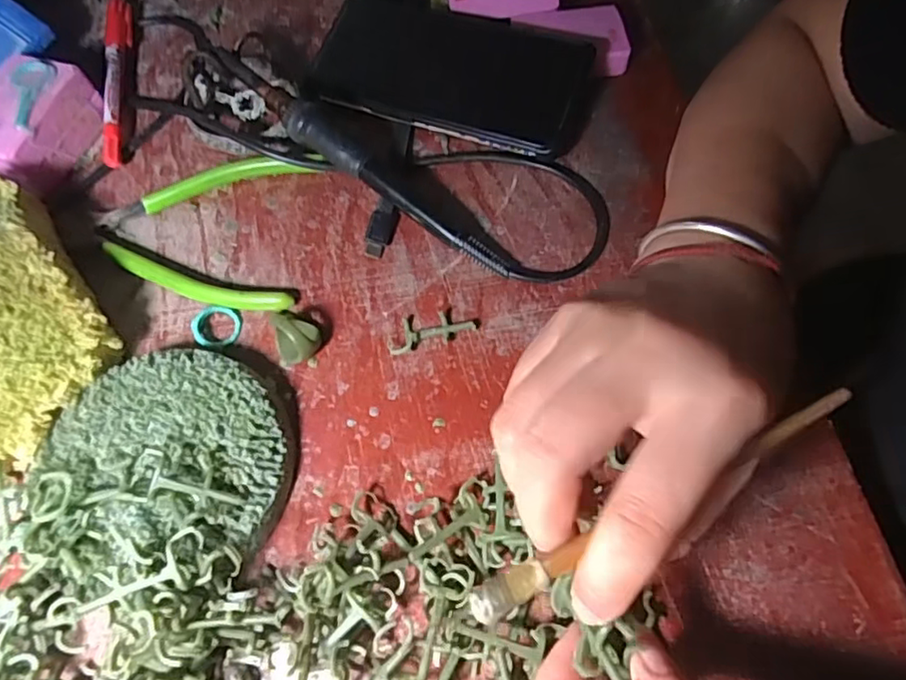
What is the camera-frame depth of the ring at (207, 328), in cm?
30.1
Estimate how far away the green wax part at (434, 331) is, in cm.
29.9
